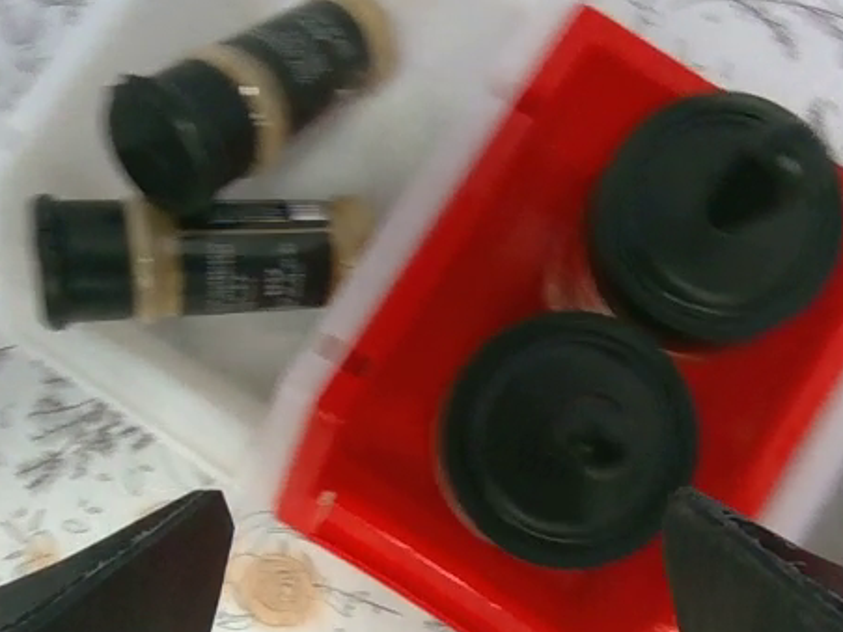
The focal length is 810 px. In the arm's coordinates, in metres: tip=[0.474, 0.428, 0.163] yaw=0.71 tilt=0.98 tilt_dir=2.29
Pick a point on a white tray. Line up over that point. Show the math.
White tray: pixel (189, 371)
Where the gripper would land: (446, 500)
Gap right in the picture ~ -0.091 m
Gap up in the picture ~ 0.044 m
Picture right, in the arm's axes = (cos(yaw), sin(yaw)) = (cos(0.71), sin(0.71)) = (0.758, 0.652)
Picture up, in the arm's axes = (-sin(yaw), cos(yaw)) = (-0.652, 0.758)
Move = gap right * picture right + gap up * picture up = -0.091 * (0.758, 0.652) + 0.044 * (-0.652, 0.758) = (-0.098, -0.026) m
Goal = tip + move = (0.474, 0.428) + (-0.098, -0.026) = (0.376, 0.402) m
Distance to move = sqrt((-0.098)**2 + (-0.026)**2) = 0.101 m
Lined up before moving (within 0.02 m)? 0.101 >= 0.02, so no
